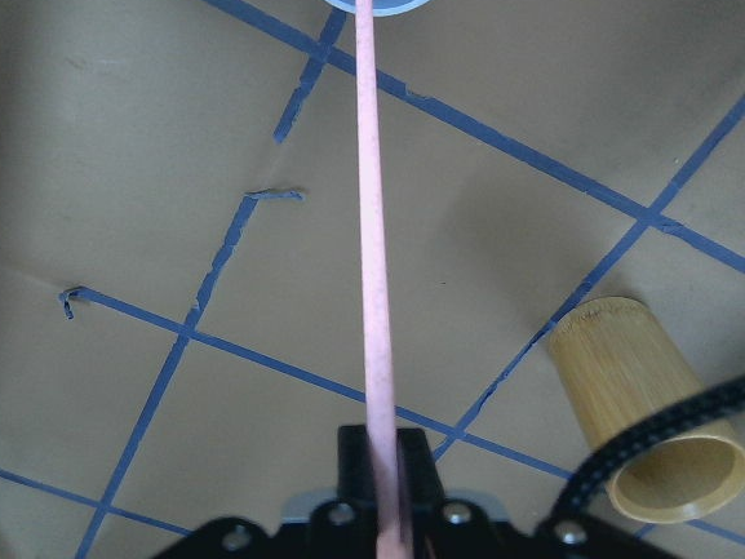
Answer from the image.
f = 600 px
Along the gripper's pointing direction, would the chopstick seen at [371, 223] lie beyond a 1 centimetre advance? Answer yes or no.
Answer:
Yes.
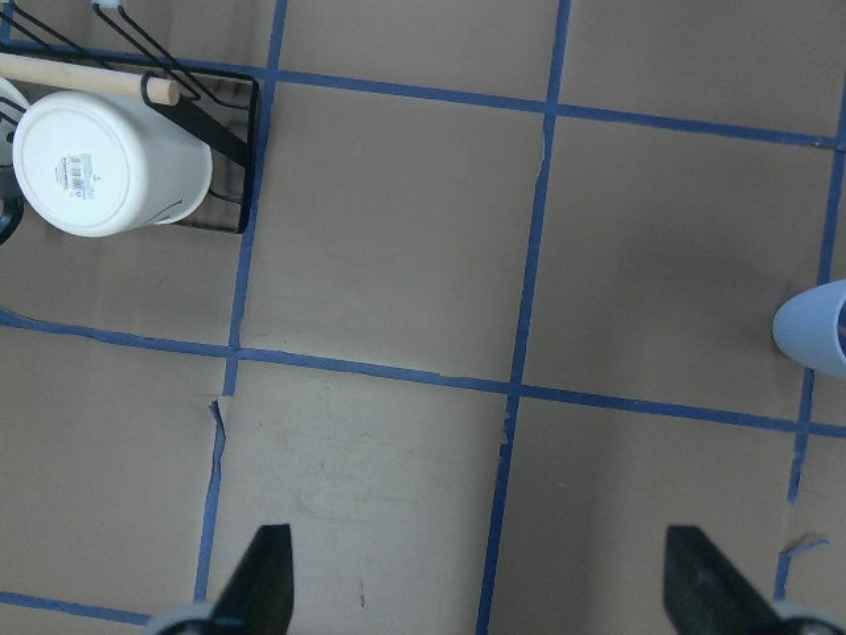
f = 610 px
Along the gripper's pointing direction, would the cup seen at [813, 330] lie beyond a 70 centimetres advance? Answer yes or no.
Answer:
No.
